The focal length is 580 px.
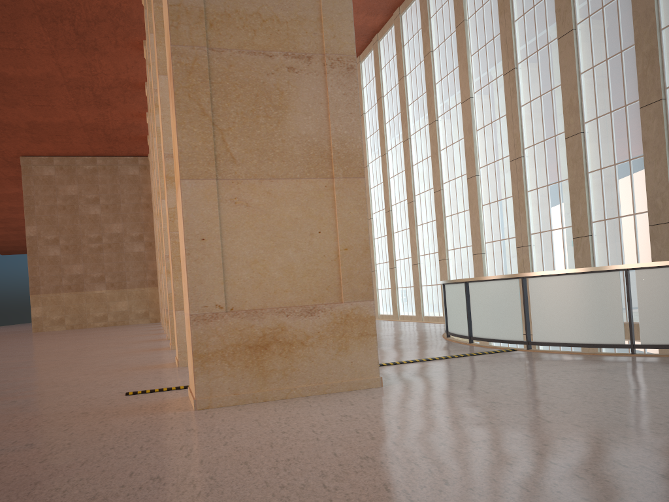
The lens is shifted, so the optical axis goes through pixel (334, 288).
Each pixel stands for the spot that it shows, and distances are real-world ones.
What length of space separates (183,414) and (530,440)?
504 centimetres

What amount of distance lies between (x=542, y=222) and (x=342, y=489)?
1938 cm

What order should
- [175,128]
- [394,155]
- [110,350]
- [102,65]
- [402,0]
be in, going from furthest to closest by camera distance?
1. [102,65]
2. [394,155]
3. [402,0]
4. [110,350]
5. [175,128]

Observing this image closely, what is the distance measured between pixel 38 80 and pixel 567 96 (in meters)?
34.3

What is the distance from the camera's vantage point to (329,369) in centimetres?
944

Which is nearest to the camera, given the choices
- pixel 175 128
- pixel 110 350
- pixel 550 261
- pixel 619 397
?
pixel 619 397

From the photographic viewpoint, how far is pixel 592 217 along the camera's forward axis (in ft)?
63.9

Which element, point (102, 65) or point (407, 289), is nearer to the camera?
point (407, 289)

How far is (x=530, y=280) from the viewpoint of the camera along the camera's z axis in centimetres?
1303

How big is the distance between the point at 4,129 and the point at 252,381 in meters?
49.4

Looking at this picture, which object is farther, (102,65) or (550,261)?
(102,65)

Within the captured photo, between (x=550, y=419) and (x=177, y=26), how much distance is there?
304 inches

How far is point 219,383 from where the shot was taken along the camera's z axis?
8.91 meters

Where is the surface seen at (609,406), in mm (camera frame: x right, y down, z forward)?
(3332, 1430, 7013)

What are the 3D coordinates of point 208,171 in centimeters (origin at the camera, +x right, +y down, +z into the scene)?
(-196, -182, 895)

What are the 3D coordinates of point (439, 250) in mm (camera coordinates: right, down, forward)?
(5379, -1961, 29655)

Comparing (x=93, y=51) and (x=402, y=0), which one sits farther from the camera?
(x=93, y=51)

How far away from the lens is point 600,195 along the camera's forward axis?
19.1m

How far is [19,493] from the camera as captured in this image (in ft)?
17.4

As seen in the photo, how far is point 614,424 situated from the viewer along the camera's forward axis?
6175 millimetres

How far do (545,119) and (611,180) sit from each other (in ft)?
13.6

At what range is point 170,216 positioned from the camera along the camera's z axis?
1514cm

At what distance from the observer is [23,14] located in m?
30.2
